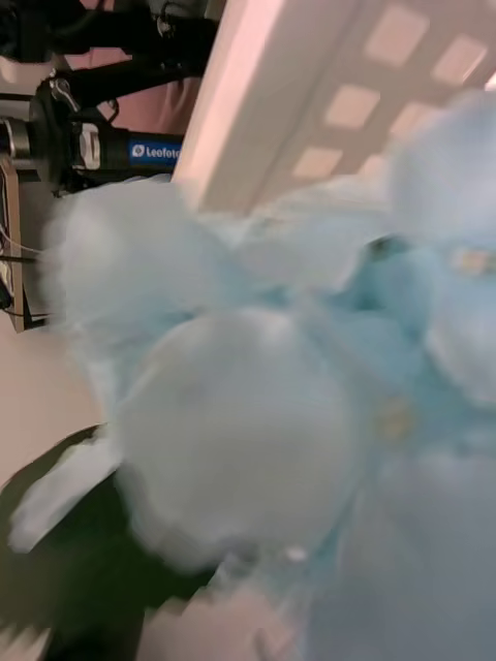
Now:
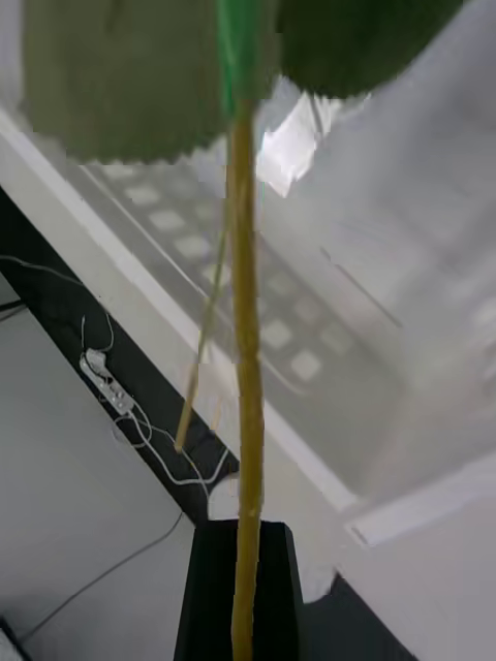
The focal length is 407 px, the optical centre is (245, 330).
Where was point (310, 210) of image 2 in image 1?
out of view
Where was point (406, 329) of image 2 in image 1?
out of view
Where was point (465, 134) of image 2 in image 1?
out of view
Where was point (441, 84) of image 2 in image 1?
out of view
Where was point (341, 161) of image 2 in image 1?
out of view
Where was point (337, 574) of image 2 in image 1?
out of view
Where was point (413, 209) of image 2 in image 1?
out of view
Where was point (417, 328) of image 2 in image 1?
out of view
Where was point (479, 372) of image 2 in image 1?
out of view
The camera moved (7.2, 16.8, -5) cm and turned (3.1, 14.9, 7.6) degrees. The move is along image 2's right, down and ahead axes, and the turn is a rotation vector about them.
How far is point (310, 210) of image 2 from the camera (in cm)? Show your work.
Same point in image 1: out of view, so can't triangulate
Estimated depth ≈ 26.6 cm
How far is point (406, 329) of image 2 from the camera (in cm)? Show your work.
Same point in image 1: out of view, so can't triangulate
Estimated depth ≈ 25.6 cm
